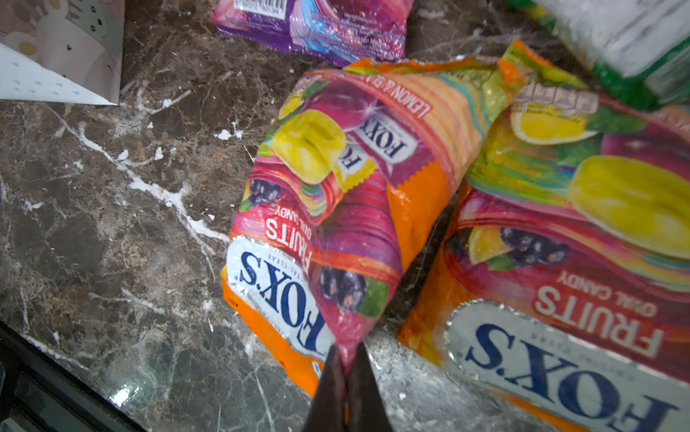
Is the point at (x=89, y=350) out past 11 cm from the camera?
Yes
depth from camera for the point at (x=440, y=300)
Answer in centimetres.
12.1
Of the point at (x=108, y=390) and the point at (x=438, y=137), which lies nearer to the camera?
point at (x=438, y=137)
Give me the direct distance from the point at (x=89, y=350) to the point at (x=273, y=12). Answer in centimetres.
28.5
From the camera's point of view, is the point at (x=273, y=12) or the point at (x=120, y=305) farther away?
point at (x=120, y=305)
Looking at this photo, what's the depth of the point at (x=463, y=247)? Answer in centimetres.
11.8
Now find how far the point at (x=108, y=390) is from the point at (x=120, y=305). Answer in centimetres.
6.4
